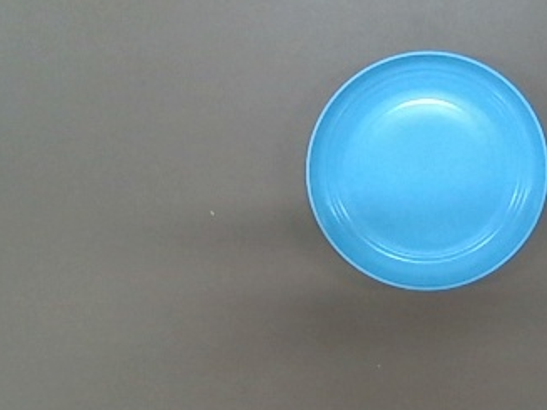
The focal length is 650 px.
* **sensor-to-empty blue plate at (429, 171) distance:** 532 millimetres
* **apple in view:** nope
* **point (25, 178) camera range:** 608 millimetres
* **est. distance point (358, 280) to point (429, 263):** 65 millimetres
